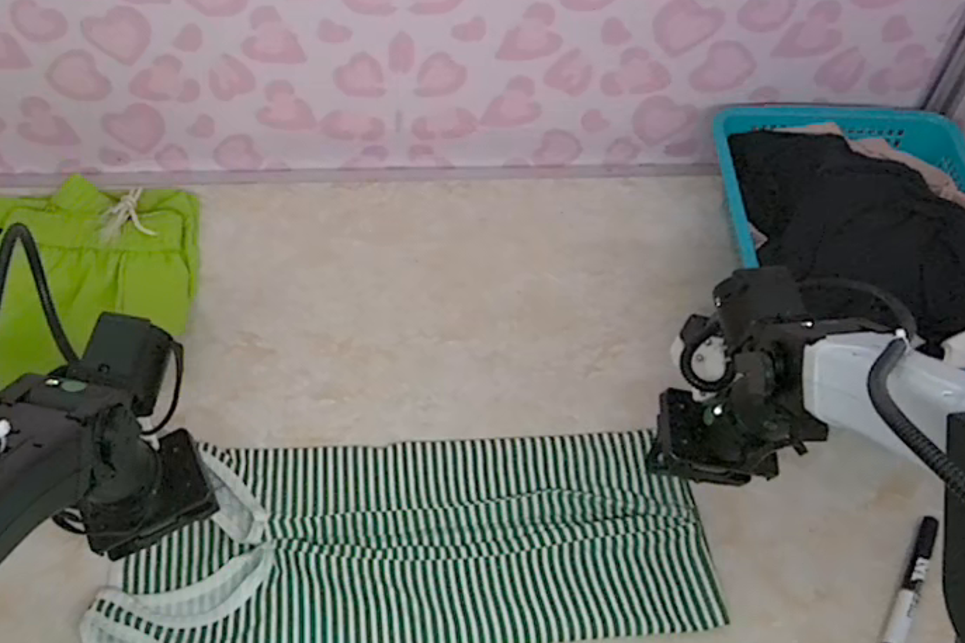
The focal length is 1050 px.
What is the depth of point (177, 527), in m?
0.808
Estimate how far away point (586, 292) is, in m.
1.124
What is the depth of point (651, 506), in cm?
93.7
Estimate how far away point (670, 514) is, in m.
0.931
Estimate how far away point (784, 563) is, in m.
0.921
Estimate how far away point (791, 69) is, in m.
1.157
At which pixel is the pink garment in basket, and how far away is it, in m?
(875, 145), 1.146 m
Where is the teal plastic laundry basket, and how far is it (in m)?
(937, 143), 1.132 m
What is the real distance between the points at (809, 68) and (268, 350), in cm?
66.8
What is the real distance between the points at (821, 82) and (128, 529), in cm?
89.0
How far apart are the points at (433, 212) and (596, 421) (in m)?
0.315
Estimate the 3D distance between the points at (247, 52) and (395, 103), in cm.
17.7
